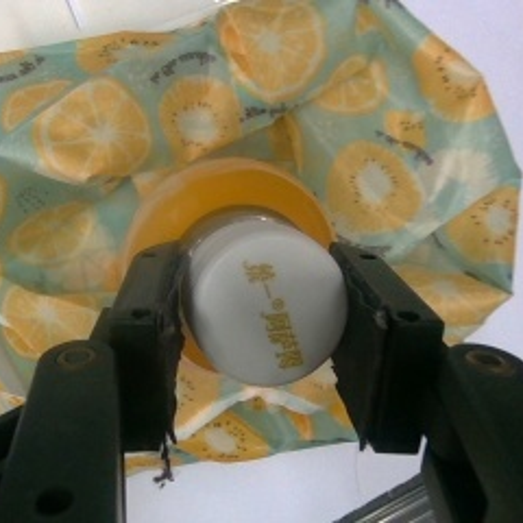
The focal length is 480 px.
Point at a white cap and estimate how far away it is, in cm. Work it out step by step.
Position in the image: (266, 301)
Edges: (264, 219), (264, 384)
Span in the image = 384 - 219 = 165 px
Actual span ≈ 3.2 cm
Distance = focal length × actual span / span in the image = 480 × 3.2 / 165 = 9.3 cm
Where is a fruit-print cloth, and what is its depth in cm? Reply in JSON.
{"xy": [317, 88], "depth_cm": 22.8}
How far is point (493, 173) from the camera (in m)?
0.21
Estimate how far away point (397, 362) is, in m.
0.08
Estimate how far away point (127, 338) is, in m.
0.07
